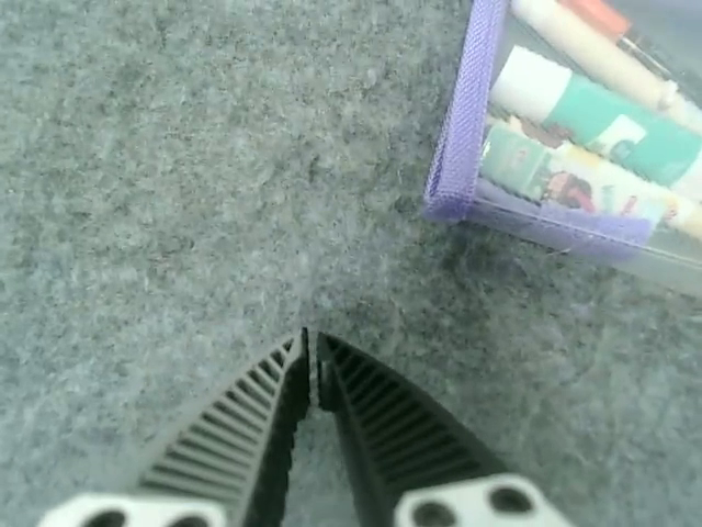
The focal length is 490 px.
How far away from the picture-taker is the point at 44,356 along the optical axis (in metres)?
0.14

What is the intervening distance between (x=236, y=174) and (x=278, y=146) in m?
0.02

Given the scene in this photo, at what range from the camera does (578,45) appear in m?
0.18

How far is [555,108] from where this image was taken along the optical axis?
0.528 feet

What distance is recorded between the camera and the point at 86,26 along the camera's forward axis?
17.2 centimetres

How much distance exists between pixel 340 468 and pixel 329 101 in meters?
0.12

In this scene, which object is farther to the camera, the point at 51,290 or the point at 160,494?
the point at 51,290

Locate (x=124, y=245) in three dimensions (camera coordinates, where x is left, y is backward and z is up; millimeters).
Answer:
(69, -152, 6)

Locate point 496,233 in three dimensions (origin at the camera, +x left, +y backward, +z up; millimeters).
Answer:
(-49, -165, 10)

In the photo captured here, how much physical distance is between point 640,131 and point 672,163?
15 mm

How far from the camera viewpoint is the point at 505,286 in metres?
0.16

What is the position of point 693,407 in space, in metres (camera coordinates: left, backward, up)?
(-0.109, -0.157, -0.045)

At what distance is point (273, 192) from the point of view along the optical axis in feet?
0.53

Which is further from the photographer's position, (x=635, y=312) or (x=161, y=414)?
(x=635, y=312)

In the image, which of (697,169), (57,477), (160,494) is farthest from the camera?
(697,169)

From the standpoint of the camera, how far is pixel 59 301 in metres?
0.15

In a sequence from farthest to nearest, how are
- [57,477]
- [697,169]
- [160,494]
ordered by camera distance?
[697,169] → [57,477] → [160,494]

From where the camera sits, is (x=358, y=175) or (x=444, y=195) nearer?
(x=444, y=195)

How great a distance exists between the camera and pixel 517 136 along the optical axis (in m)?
0.16

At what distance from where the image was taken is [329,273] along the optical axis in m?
0.16

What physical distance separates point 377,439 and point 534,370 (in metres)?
0.08

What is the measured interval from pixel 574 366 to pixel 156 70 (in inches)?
6.62

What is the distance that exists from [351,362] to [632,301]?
4.11 inches
